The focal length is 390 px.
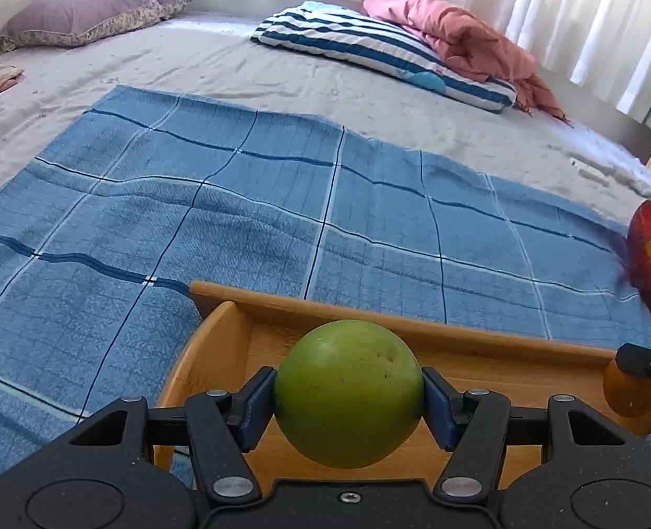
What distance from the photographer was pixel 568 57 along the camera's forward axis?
3.910 ft

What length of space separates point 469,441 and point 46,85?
0.778 m

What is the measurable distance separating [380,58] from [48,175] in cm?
79.6

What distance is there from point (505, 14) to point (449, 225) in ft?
4.356

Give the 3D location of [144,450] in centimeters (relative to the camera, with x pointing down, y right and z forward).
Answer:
(4.0, -4.0, 7.2)

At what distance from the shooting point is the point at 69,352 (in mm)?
194

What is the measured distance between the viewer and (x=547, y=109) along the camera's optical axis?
1.167 metres

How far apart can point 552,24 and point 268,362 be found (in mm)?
1627

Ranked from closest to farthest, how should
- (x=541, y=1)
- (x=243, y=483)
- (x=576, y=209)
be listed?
(x=243, y=483), (x=576, y=209), (x=541, y=1)

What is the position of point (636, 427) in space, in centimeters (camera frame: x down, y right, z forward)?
(13.1, 25.0, 21.9)

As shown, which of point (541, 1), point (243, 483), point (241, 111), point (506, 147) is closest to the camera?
point (243, 483)

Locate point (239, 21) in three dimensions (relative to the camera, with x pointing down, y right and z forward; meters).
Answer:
(-0.824, -0.304, 1.116)

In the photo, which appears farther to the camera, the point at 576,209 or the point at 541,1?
the point at 541,1

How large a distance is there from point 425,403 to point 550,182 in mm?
644

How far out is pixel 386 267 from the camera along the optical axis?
0.313 metres

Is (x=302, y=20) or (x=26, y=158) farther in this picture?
(x=302, y=20)

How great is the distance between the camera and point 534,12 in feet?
3.580

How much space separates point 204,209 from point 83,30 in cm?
86.7

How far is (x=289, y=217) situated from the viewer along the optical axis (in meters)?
0.314

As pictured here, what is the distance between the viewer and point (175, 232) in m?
0.280

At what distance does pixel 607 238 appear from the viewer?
1.553 ft

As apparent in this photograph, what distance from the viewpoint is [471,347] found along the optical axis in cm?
25.0

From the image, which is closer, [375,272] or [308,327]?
[308,327]
